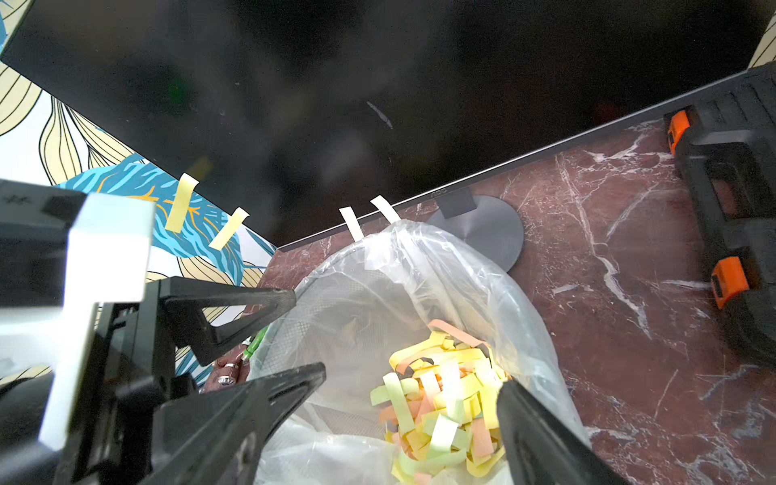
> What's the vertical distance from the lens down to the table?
Roughly 0.44 m
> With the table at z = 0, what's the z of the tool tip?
Roughly 0.35 m
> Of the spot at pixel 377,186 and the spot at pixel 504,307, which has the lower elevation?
The spot at pixel 377,186
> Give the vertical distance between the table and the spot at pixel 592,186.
Roughly 0.00 m
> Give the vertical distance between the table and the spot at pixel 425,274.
Roughly 0.24 m
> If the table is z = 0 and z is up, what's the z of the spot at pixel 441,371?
Roughly 0.06 m
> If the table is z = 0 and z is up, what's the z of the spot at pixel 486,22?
Roughly 0.34 m
